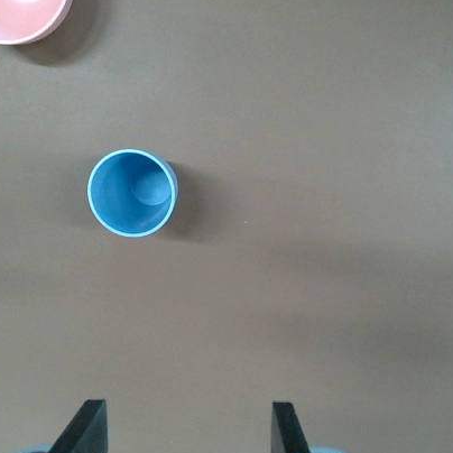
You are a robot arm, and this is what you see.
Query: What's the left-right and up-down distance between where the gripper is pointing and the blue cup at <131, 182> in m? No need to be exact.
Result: You'd go 0.09 metres left and 0.11 metres up.
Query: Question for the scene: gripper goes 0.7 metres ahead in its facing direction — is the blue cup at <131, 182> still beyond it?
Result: No.
